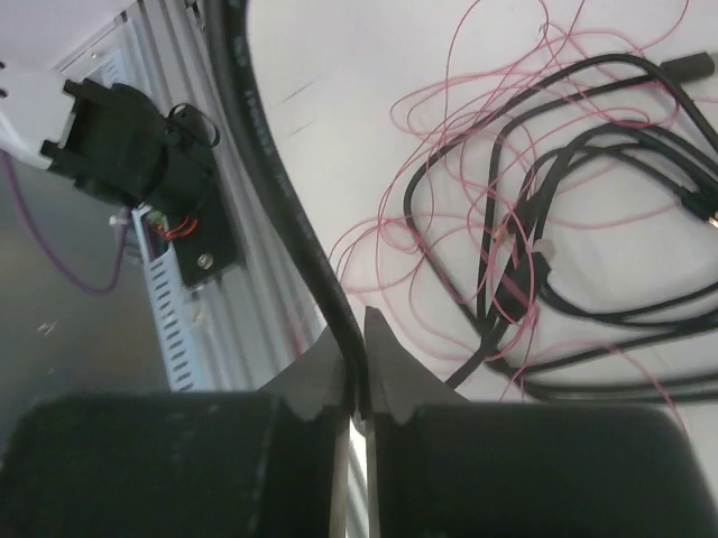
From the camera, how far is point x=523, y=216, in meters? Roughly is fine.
~0.32 m
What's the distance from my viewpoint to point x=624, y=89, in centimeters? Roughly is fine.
~32 cm
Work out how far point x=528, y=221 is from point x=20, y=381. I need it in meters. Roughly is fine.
~0.56 m
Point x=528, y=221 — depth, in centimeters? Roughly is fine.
~32 cm
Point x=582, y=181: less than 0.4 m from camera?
yes
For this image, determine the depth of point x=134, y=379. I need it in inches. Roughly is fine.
~17 in
